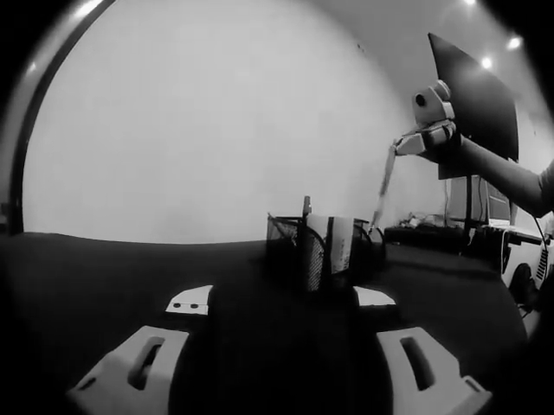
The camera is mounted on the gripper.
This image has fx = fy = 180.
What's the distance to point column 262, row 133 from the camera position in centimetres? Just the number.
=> 55.8
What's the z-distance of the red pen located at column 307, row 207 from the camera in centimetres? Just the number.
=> 26.6
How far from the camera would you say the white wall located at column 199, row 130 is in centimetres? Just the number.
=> 43.6
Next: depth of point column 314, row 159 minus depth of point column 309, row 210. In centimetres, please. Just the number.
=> 44.0
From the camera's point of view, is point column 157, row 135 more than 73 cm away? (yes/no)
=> no
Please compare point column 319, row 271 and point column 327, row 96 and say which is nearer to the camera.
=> point column 319, row 271
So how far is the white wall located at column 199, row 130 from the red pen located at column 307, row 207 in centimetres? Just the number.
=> 37.7
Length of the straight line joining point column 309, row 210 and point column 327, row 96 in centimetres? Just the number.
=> 74.2
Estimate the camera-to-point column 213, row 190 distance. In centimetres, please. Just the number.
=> 47.8
